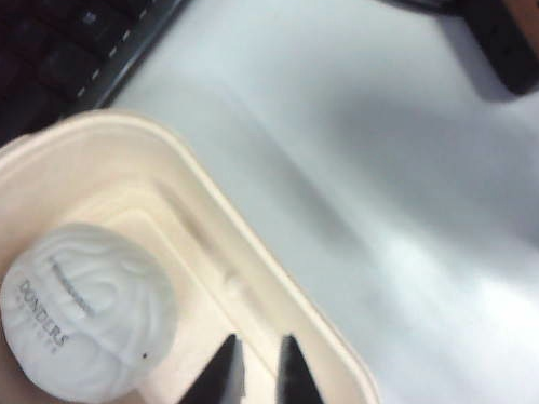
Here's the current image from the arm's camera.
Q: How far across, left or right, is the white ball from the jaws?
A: Left: 2.8 inches
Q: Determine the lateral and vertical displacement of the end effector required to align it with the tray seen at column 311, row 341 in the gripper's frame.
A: Right: 0.4 inches / down: 3.3 inches
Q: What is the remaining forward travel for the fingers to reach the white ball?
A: 2.3 inches
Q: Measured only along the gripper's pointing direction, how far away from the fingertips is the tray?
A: 2.7 inches
